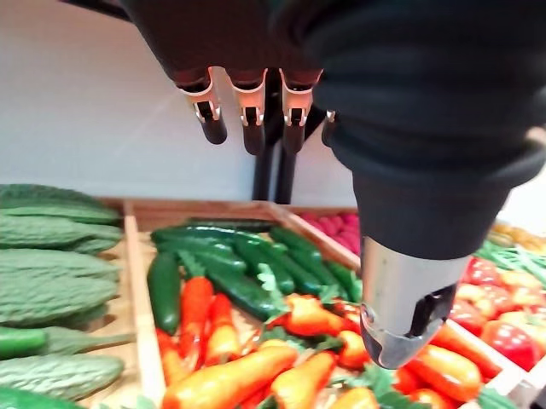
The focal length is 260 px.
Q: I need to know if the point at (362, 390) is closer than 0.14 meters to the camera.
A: no
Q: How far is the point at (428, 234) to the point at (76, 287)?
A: 0.287 meters
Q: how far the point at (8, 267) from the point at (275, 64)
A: 0.306 meters
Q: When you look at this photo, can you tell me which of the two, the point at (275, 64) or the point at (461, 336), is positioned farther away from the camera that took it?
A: the point at (461, 336)
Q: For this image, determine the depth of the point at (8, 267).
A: 0.231 meters
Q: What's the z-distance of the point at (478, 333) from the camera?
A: 0.350 meters
